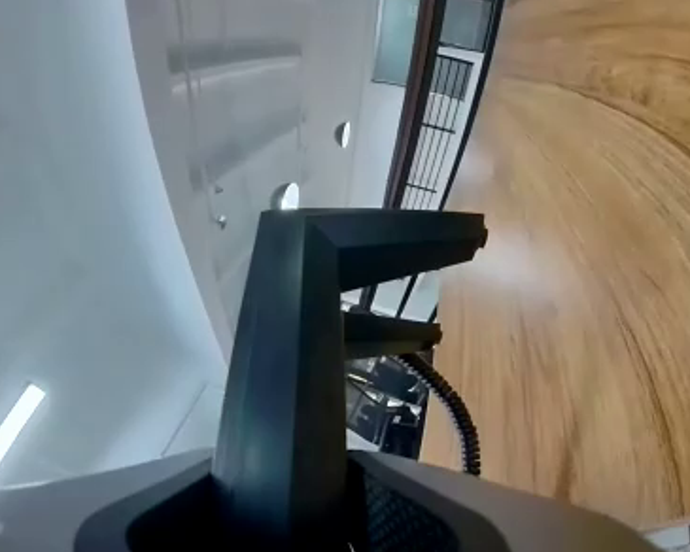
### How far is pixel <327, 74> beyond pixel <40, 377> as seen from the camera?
About 3.55 metres

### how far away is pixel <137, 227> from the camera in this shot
About 1.83 metres

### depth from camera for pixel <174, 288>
About 2.20 metres

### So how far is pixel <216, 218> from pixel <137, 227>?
About 1.75 metres

